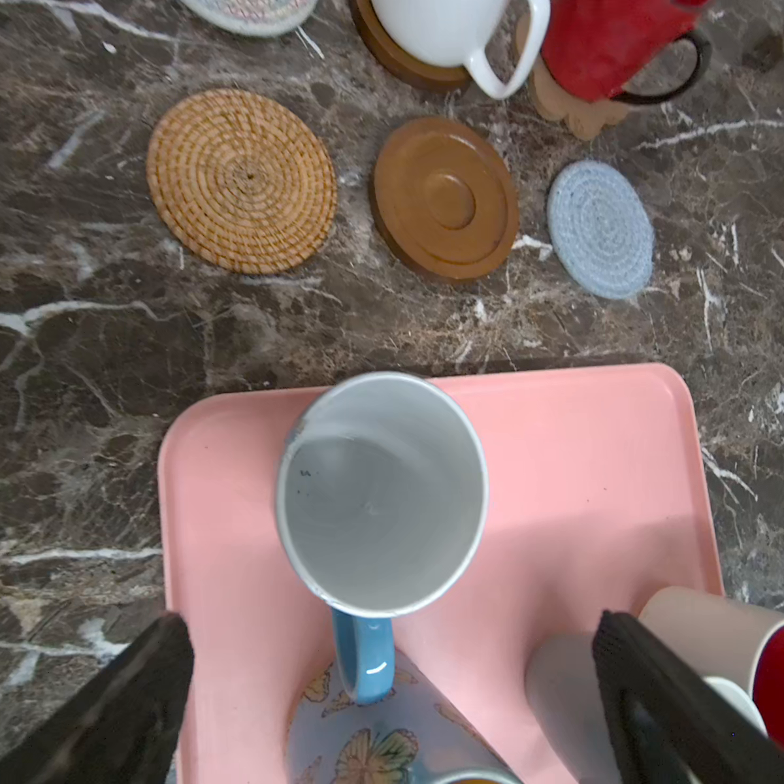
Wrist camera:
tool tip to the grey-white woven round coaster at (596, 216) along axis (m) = 0.310
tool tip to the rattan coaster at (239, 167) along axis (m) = 0.228
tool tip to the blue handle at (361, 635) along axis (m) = 0.049
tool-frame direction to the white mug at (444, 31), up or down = up
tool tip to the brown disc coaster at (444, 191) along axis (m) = 0.270
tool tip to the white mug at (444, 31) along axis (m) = 0.288
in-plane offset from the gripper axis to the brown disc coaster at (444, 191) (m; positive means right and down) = 0.040, -0.068
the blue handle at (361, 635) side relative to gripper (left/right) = left
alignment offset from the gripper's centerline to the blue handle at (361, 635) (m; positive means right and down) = -0.010, 0.063
